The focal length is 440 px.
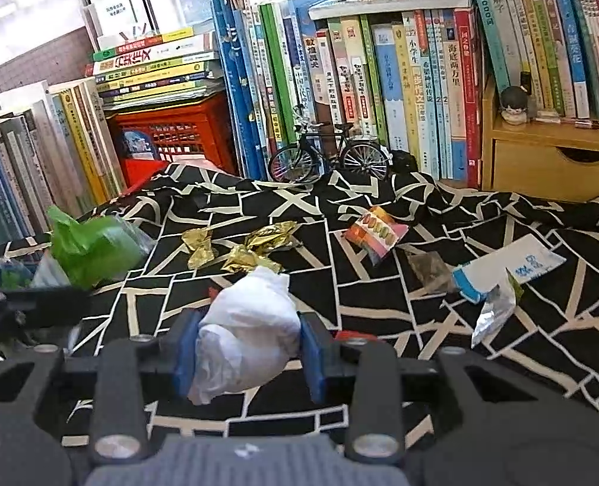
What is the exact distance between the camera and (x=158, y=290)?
0.486m

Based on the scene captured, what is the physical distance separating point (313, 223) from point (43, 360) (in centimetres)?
47.4

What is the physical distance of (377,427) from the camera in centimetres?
6.5

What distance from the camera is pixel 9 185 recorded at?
498 mm

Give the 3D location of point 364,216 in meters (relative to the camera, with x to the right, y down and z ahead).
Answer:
(0.071, -0.029, 0.483)

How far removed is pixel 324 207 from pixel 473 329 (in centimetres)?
24.0

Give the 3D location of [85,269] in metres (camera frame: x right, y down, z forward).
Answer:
(-0.100, 0.014, 0.190)

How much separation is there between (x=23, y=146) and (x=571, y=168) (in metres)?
0.718

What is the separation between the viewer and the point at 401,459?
58mm

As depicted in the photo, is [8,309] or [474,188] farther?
[474,188]

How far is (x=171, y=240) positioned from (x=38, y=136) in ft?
0.875

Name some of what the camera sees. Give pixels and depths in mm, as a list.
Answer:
- white tissue wad (248,339): 129 mm
- foil scrap (493,313): 364 mm
- toy bicycle (327,156): 604 mm
- patterned cloth (550,310): 359 mm
- small striped packet (374,229): 463 mm
- torn white-and-blue pack (512,265): 414 mm

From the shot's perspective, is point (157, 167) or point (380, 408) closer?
point (380, 408)

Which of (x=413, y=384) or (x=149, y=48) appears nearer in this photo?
(x=413, y=384)

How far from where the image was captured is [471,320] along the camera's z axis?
37.7 centimetres

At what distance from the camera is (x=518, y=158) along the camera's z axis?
47.5 centimetres

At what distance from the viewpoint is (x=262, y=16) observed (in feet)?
1.709

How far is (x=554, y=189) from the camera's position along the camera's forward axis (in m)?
0.470
